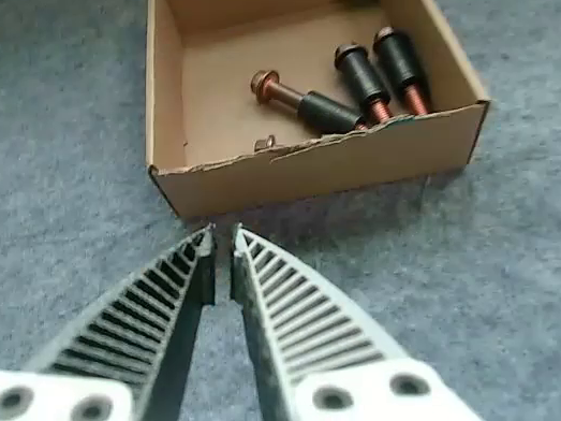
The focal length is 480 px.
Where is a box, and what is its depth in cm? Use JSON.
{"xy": [319, 170], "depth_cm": 22.8}
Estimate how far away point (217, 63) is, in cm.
32.3
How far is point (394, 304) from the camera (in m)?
0.21
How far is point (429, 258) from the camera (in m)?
0.22
